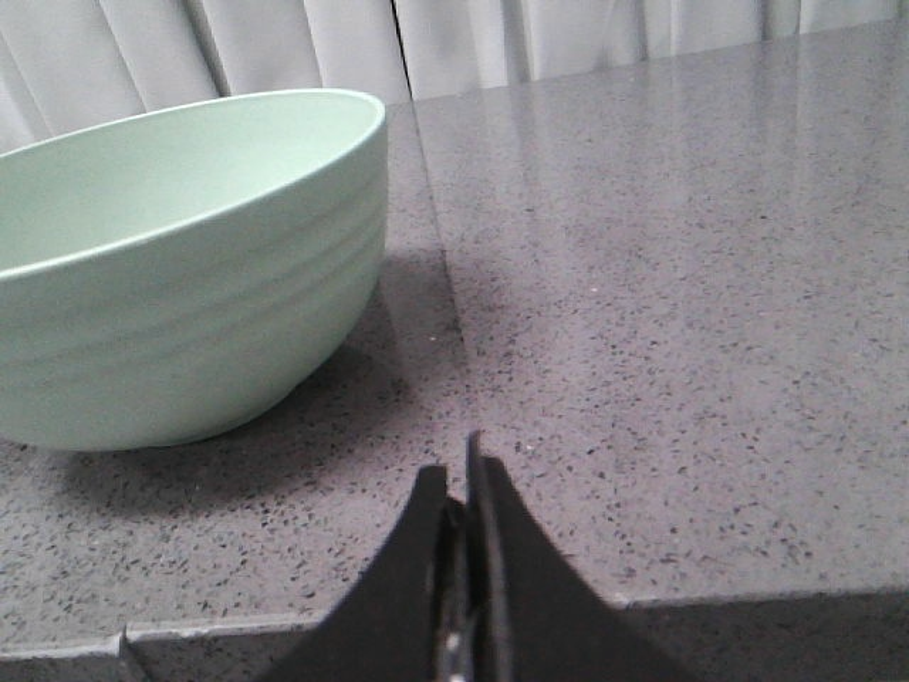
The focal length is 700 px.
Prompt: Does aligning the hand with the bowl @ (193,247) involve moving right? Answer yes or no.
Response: no

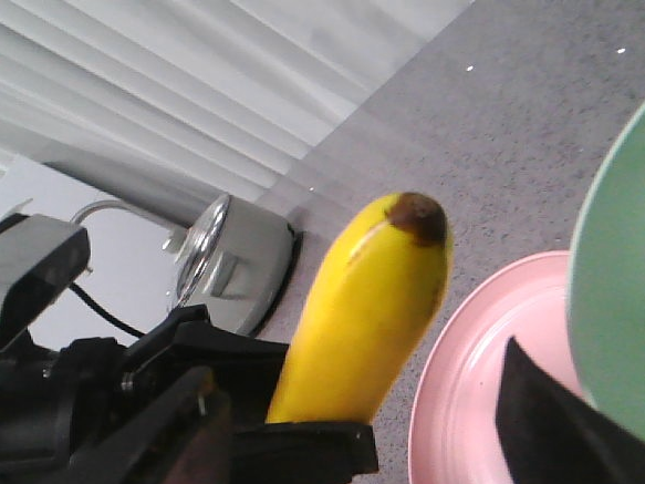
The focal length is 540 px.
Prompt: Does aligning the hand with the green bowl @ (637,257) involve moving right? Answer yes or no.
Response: yes

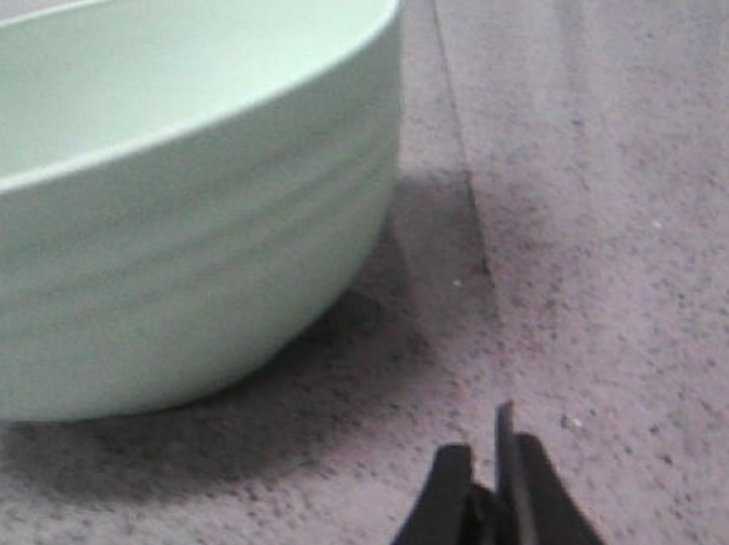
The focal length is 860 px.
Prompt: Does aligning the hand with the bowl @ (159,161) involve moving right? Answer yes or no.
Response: no

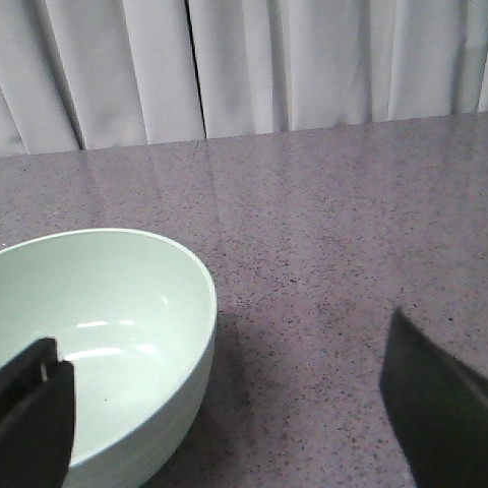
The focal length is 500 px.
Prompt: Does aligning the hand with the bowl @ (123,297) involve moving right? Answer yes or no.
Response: no

